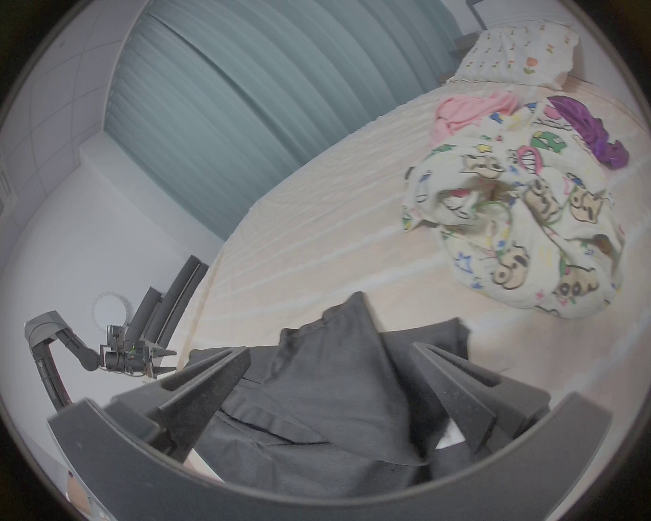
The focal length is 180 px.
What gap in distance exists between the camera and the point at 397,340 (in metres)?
0.142

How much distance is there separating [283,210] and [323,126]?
37.20 inches

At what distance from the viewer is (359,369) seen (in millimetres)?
149

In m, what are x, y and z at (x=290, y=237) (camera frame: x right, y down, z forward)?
(-0.090, -0.060, 0.445)

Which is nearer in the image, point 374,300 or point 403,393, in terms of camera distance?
point 403,393

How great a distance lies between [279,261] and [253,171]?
1.516 m

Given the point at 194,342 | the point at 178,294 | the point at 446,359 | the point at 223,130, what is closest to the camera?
the point at 446,359

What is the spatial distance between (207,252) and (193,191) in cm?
86.8

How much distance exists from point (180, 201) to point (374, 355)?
274.5cm

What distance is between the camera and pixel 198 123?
1.131 meters

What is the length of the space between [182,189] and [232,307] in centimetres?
223.9

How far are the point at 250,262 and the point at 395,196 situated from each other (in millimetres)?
457

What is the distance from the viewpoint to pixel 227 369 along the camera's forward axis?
0.066 m

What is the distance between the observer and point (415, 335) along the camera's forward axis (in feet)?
0.436

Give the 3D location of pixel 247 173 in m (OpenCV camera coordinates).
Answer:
(-0.765, -0.861, 1.527)

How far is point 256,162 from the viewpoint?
4.688 feet

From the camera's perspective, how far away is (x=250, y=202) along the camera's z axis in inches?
71.32

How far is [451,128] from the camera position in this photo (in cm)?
20.5

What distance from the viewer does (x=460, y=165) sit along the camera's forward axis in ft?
0.395

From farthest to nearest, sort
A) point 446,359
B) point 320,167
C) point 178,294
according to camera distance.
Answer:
point 178,294, point 320,167, point 446,359

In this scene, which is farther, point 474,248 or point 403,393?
point 474,248

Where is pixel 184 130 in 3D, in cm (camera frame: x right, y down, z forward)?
(-137.1, -127.7, 116.2)
